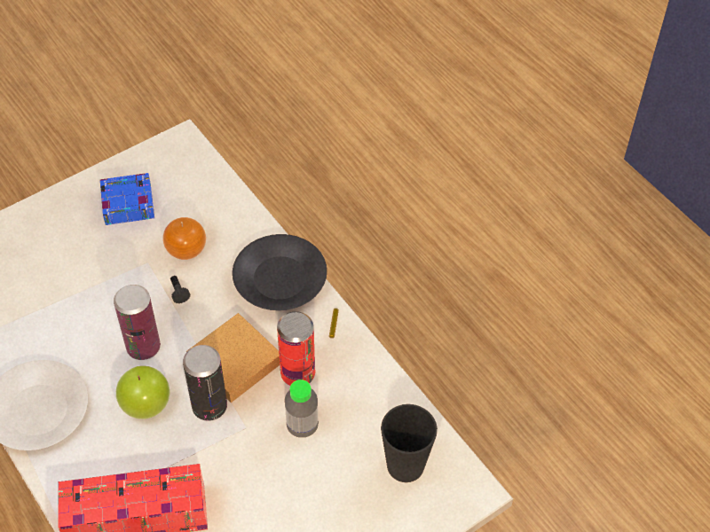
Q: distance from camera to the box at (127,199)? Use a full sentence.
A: The camera is separated from the box at (127,199) by 2.00 m.
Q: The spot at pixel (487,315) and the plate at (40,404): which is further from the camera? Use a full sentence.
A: Measured from the camera, the farther of the spot at pixel (487,315) and the plate at (40,404) is the spot at pixel (487,315).
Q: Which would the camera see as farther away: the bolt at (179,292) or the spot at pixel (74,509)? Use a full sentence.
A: Comparing how far the bolt at (179,292) and the spot at pixel (74,509) are from the camera, the farther is the bolt at (179,292).
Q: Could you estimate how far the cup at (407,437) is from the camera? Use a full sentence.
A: Looking through the camera, the cup at (407,437) is about 1.73 m away.
